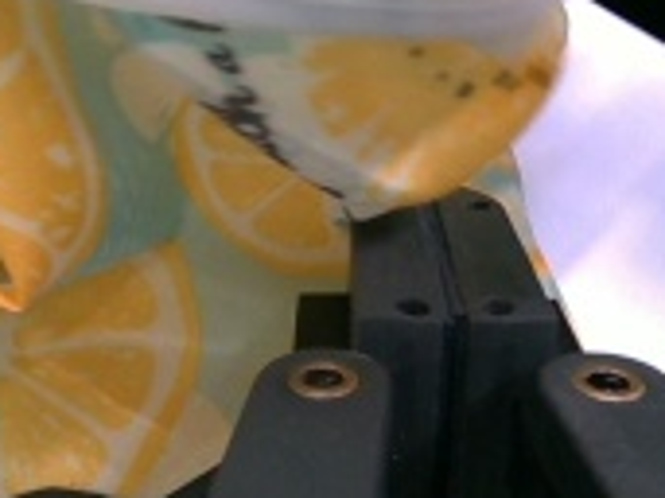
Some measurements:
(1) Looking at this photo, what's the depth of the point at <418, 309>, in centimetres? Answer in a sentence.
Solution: The point at <418, 309> has a depth from the camera of 9.0 cm.
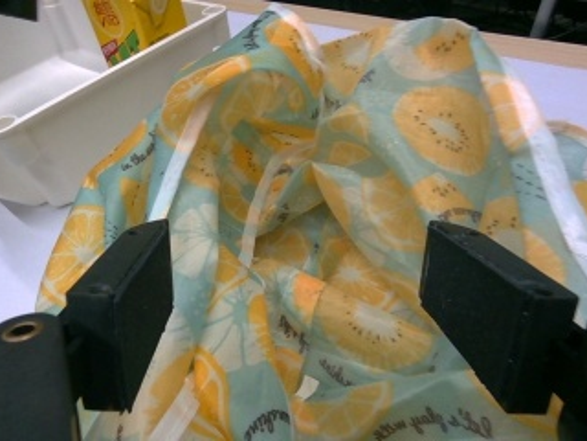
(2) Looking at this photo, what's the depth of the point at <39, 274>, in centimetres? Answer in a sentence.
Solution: The point at <39, 274> has a depth from the camera of 23.5 cm.
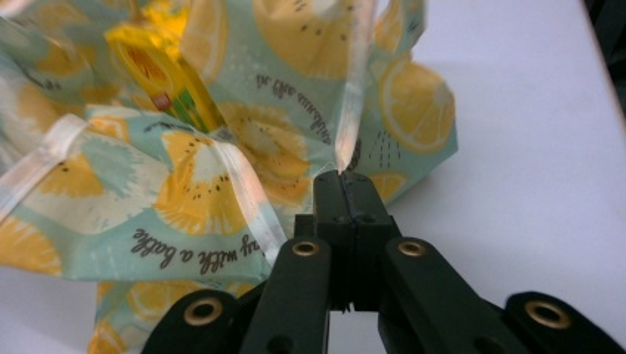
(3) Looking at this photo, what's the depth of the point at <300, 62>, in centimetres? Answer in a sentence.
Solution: The point at <300, 62> has a depth from the camera of 13.4 cm.
